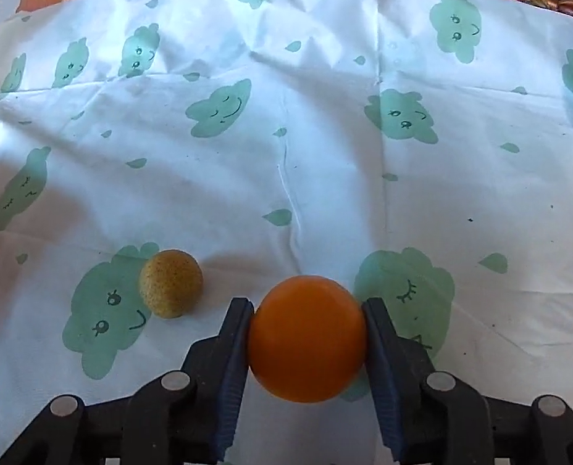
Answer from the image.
1. Camera-to-small yellow-brown fruit near (x=171, y=283) range in inches? A rough figure will do.
I'd say 5 in.
2. Estimate the distance between the camera and the spot at pixel (x=280, y=135). I need it in inches. A rough figure will do.
Roughly 8 in from the viewpoint.
3. Is the gap between the camera and the spot at pixel (x=147, y=158) smaller than 4.5 in?
nope
4. How much distance separates the camera from the spot at pixel (x=26, y=149) in inches? A rough figure will do.
Looks like 9 in.
5. Depth to the spot at pixel (x=325, y=385), please. I need it in inches. A rough figure will do.
I'd say 4 in.
